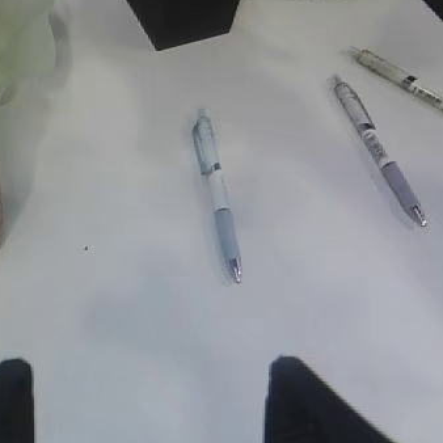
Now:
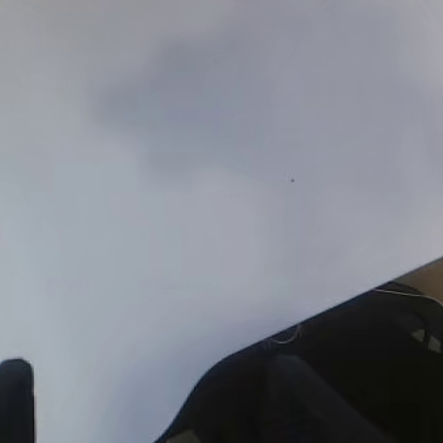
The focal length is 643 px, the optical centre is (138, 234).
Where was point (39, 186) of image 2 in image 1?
out of view
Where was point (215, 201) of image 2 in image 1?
out of view
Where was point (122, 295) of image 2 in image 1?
out of view
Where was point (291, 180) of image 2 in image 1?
out of view
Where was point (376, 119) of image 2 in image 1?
hidden
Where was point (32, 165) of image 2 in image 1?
out of view
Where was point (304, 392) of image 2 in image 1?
on the gripper
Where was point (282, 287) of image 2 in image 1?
out of view
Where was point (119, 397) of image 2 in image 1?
out of view
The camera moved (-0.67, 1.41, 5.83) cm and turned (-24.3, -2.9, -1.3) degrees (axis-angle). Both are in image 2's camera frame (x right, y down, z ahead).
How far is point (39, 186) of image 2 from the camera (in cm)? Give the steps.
In image 1: out of view, so can't triangulate
Depth ≈ 32.7 cm
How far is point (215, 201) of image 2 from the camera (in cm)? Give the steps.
In image 1: out of view, so can't triangulate
Depth ≈ 33.5 cm
